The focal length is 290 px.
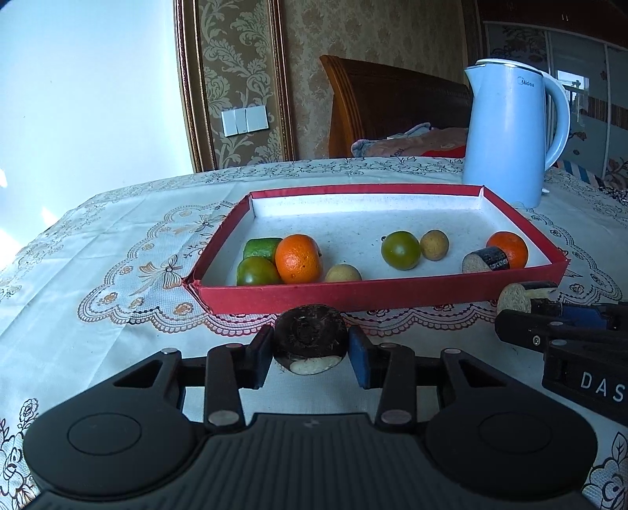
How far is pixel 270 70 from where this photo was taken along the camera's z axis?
35.60 inches

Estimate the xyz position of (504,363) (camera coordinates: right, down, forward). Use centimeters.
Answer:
(12.8, 6.7, 15.4)

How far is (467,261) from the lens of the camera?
0.697ft

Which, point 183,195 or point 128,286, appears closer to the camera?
point 128,286

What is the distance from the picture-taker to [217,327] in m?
0.209

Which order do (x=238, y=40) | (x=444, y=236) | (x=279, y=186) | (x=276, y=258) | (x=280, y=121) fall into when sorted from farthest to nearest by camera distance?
1. (x=280, y=121)
2. (x=238, y=40)
3. (x=279, y=186)
4. (x=444, y=236)
5. (x=276, y=258)

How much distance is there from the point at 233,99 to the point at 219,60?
0.152m

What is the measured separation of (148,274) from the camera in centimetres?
28.0

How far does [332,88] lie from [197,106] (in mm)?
666

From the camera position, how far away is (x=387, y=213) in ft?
1.153

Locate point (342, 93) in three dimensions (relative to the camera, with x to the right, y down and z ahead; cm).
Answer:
(13.1, -70.2, 109.1)

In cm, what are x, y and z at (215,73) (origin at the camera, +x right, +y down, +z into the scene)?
(-31.0, -61.2, 78.0)

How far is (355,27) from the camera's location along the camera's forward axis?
3.674 feet

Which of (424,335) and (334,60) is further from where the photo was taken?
(334,60)

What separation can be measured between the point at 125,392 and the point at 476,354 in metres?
0.192

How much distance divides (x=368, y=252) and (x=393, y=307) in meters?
0.084

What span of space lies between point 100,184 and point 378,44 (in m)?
1.492

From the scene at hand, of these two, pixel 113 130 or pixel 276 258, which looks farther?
pixel 113 130

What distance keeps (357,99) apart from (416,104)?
55.1cm

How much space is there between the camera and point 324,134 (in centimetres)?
123.6

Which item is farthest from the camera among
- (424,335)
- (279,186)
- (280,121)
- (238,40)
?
(280,121)

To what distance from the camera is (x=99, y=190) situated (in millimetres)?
746

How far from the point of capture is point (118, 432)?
1.82 inches
